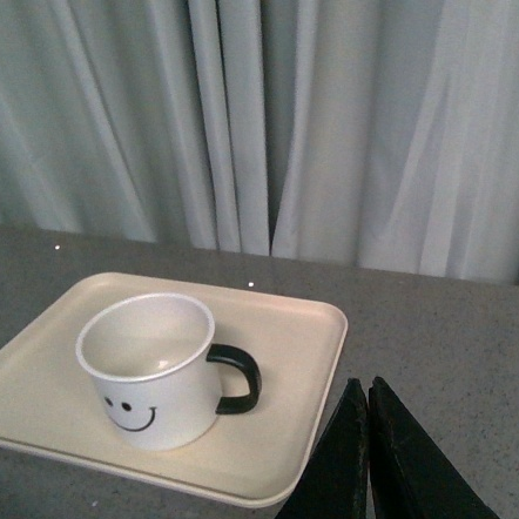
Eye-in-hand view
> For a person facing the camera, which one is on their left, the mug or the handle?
The handle.
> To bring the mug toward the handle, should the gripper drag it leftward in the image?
No.
